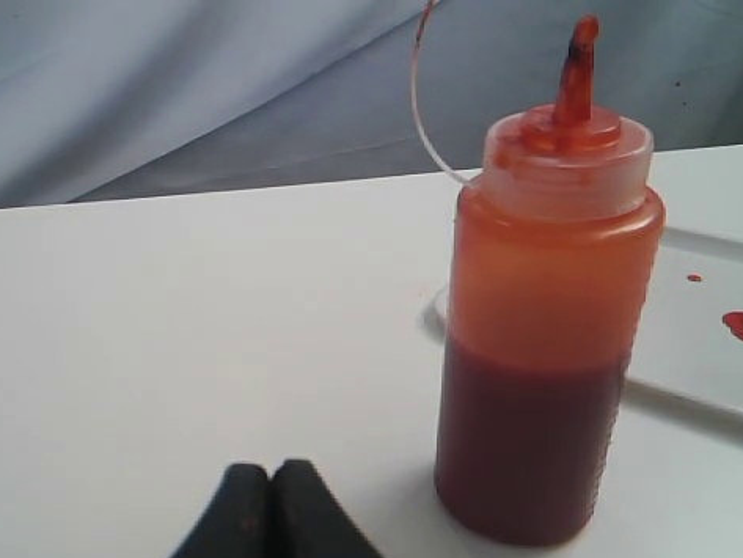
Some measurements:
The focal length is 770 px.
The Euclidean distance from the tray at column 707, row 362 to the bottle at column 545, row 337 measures 225 mm.
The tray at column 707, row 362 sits 451 mm from the camera.
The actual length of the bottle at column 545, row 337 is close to 194 mm.
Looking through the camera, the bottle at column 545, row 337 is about 286 mm away.
